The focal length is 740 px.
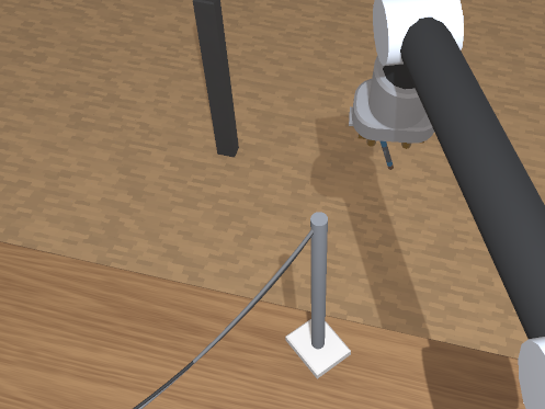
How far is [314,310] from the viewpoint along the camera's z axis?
85.6 cm

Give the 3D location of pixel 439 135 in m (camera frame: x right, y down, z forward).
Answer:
(0.123, -0.051, 0.542)

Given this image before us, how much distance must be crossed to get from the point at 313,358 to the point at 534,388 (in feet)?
1.759

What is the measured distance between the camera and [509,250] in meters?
0.451

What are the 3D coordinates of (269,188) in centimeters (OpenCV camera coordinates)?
(-0.9, -4.7, 215.0)

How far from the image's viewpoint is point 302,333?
948 millimetres

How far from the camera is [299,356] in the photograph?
37.02 inches

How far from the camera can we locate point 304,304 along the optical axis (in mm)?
1922

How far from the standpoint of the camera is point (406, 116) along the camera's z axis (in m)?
0.730

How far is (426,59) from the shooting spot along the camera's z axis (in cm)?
57.5

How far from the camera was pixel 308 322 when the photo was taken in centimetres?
95.6

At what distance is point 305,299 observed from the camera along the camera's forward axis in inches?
75.94

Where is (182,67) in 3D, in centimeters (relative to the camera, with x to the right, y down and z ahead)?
(-29.1, -44.7, 245.8)

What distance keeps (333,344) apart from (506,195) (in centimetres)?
50.6
